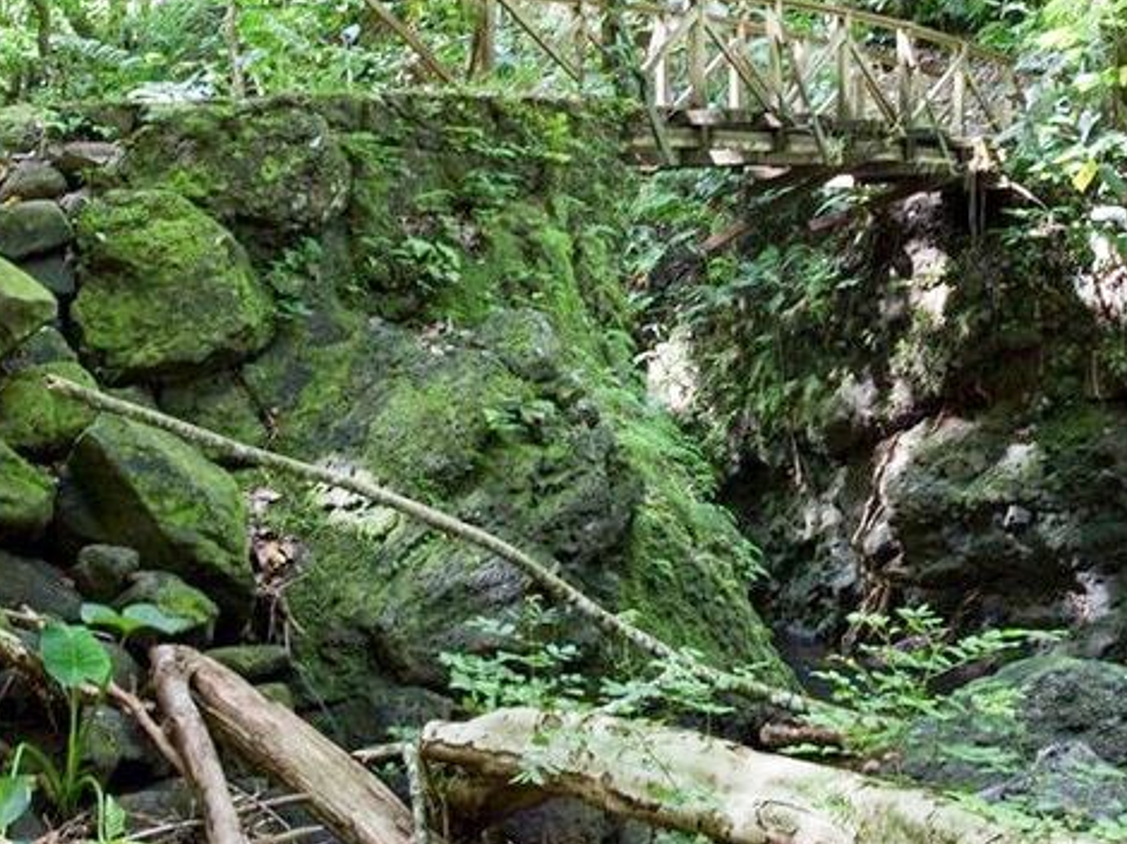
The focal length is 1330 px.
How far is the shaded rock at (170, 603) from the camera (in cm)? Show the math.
Endpoints: (128, 582), (215, 623)
Actual size ≈ 25.7 cm
Size in the image = sqrt((215 - 128)^2 + (623 - 582)^2) = 96 px
Depth = focal length * actual size / size in the image = 1330 * 25.7 / 96 = 356.1 cm
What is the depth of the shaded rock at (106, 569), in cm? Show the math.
Endpoints: (71, 571), (139, 571)
Actual size ≈ 18.2 cm
Size in the image = 139 - 71 = 68 px
Depth = focal length * actual size / size in the image = 1330 * 18.2 / 68 = 356.0 cm
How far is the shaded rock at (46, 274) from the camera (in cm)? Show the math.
Endpoints: (19, 265), (74, 265)
Actual size ≈ 18.4 cm
Size in the image = 74 - 19 = 55 px
Depth = focal length * actual size / size in the image = 1330 * 18.4 / 55 = 444.9 cm
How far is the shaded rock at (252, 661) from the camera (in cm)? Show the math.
Endpoints: (205, 655), (290, 655)
Actual size ≈ 23.9 cm
Size in the image = 290 - 205 = 85 px
Depth = focal length * actual size / size in the image = 1330 * 23.9 / 85 = 374.0 cm
